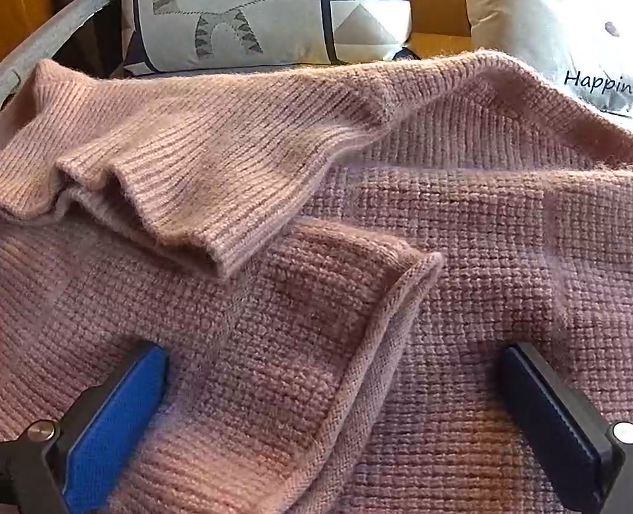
> what's the real distance the point at (447, 450) to the point at (333, 13)
(in centimeters)
About 57.0 cm
> Determine whether the point at (266, 414) is located at a distance greater than 5 cm from the camera. Return a boolean.
True
> Estimate how far from the lens the point at (572, 342) is. (in centimeters)
About 10.2 cm
> Camera-to-point at (333, 13) range? (in centimeters)
About 50.6 cm
> Please compute the straight-line distance between the point at (266, 414) and the point at (572, 342). (in centimeters)
About 9.1 cm
> How far back from the lens is the point at (447, 450)? (in centimeters)
About 10.3 cm
> How long would a straight line from the point at (97, 276) to the point at (460, 132) be? (in centimeters)
About 13.5 cm
> Checking: how far is the point at (399, 159) from my camera right now? (in centimeters)
About 13.1 cm
